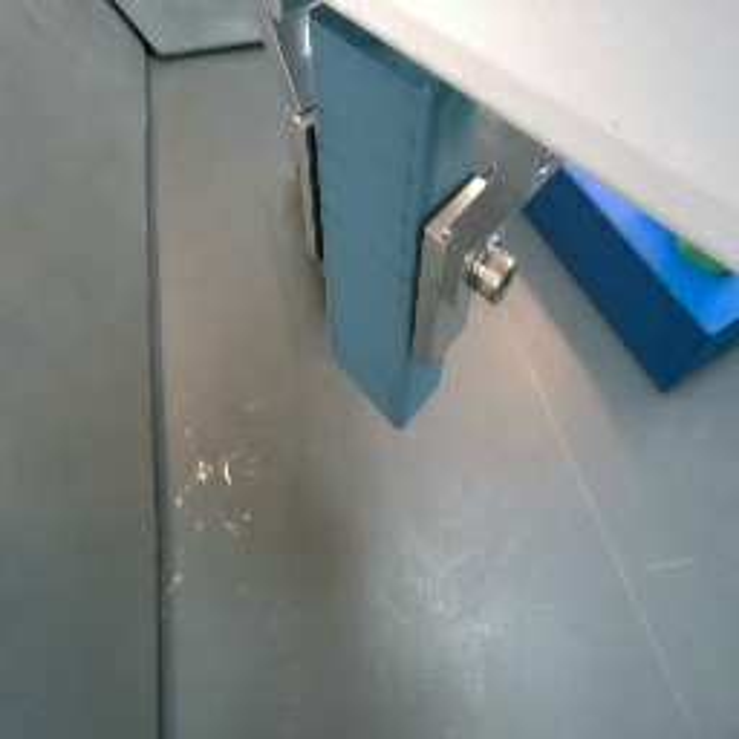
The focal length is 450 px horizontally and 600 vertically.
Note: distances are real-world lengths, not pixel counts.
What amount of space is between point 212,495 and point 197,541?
2.2 cm

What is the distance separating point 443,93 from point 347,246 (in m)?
0.05

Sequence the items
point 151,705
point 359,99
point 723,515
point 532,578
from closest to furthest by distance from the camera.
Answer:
1. point 359,99
2. point 151,705
3. point 532,578
4. point 723,515

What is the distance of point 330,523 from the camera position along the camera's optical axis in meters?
0.26

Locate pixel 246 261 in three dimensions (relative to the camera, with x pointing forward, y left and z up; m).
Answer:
(0.350, 0.089, 0.063)

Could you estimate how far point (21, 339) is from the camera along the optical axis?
228 millimetres

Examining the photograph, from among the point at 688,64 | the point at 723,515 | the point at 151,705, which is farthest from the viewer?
the point at 723,515

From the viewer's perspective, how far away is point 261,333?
0.32m

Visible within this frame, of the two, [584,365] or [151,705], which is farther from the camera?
[584,365]

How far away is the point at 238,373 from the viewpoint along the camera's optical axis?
305 mm

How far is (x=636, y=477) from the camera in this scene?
0.921 ft

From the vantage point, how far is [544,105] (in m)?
0.06

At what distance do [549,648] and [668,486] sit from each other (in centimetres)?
11.6

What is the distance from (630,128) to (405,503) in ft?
0.74

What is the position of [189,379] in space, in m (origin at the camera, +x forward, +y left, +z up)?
(0.301, 0.115, -0.005)

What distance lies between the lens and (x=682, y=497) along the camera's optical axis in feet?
0.91

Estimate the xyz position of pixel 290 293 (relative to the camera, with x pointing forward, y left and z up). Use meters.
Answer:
(0.338, 0.053, 0.043)

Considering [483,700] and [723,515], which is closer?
[483,700]

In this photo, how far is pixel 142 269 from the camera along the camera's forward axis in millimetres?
329

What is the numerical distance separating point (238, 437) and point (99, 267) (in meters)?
0.12

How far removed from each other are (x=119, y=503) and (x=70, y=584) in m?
0.04

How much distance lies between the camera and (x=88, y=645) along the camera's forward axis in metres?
0.20

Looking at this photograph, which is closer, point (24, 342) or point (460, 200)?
point (460, 200)
